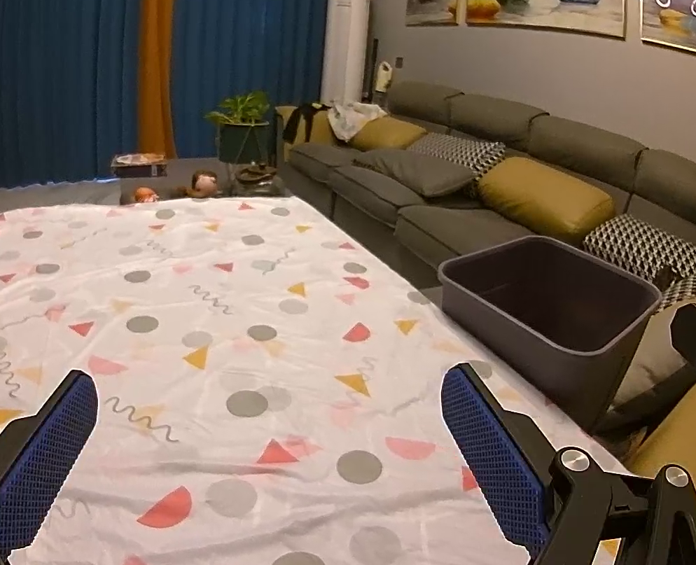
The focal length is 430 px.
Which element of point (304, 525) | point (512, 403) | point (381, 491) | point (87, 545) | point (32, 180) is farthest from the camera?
point (32, 180)

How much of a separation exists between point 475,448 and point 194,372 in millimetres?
293

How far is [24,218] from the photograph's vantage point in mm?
553

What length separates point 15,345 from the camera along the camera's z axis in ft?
1.008

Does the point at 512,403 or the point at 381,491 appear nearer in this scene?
the point at 381,491

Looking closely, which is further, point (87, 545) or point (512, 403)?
point (512, 403)

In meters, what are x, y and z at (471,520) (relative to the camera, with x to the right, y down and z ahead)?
(0.090, 0.160, 0.250)

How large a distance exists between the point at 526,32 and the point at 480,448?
8.753ft

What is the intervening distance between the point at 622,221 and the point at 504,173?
0.643m

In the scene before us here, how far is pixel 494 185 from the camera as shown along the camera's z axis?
1.917m

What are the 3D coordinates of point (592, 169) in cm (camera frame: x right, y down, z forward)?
(117.4, -49.7, 172.5)

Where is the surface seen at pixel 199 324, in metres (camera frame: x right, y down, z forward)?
(-0.145, 0.043, 0.404)

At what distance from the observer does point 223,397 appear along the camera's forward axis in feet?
1.052

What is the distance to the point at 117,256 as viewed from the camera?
0.500 meters

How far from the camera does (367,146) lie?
2.620 meters

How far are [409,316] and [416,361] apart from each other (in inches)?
3.27

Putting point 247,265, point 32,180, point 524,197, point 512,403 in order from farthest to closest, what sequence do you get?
point 32,180 → point 524,197 → point 247,265 → point 512,403

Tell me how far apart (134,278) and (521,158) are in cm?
197.1

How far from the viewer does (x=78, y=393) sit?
0.292 ft

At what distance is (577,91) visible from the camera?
188.7cm

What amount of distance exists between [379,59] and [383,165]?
173.2 cm

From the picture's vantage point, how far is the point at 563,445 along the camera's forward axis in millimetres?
317

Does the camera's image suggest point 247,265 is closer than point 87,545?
No
